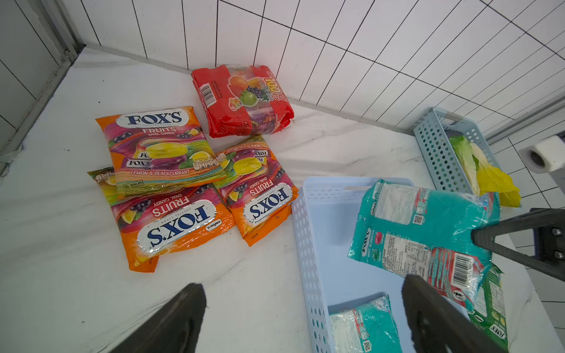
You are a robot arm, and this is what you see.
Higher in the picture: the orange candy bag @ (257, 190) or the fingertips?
In the picture, the orange candy bag @ (257, 190) appears higher than the fingertips.
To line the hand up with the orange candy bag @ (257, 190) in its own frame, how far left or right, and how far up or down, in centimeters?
Go 5.5 cm to the left and 8.3 cm down.
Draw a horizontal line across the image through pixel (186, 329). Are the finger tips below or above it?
In the image, the finger tips are above pixel (186, 329).
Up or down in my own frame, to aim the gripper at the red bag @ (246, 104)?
To aim directly at the red bag @ (246, 104), the end effector must shift, in its own frame, up.
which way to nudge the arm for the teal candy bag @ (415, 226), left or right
From what I can see, right.
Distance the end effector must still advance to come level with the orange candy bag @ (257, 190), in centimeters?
22.8 cm in the pointing direction.
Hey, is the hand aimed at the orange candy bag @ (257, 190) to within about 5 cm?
no
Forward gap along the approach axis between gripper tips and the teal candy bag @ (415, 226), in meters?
About 0.146 m along the axis.
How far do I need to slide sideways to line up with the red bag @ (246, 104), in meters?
That's 0.082 m to the left.
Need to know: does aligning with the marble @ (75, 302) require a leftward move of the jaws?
yes
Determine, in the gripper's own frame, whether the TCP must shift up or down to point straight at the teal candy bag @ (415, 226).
To aim directly at the teal candy bag @ (415, 226), the end effector must shift, in its own frame, down.
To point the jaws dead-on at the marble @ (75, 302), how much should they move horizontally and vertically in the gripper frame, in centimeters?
The sideways and vertical offset from the gripper's axis to the marble @ (75, 302) is 24.8 cm to the left and 13.5 cm down.
